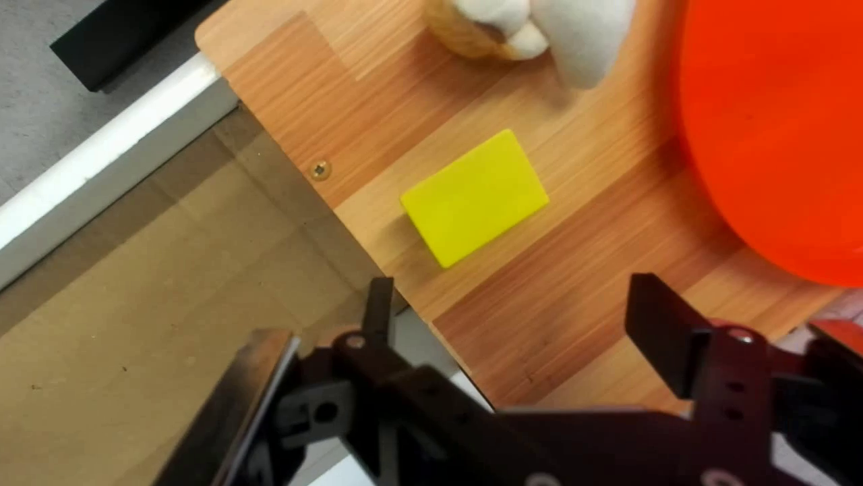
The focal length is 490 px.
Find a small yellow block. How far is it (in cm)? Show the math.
Position in the image: (475, 199)
Opposite edges: (419, 234), (531, 164)
Span in the image = √((531 - 419)² + (234 - 164)²) = 132 px
Real span ≈ 3.9 cm
Depth = focal length × real span / span in the image = 490 × 3.9 / 132 = 14.5 cm
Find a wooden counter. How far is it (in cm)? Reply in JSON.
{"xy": [566, 304], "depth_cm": 19.6}
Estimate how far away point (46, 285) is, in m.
0.261
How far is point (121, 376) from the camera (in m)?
0.279
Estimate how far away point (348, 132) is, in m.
0.174
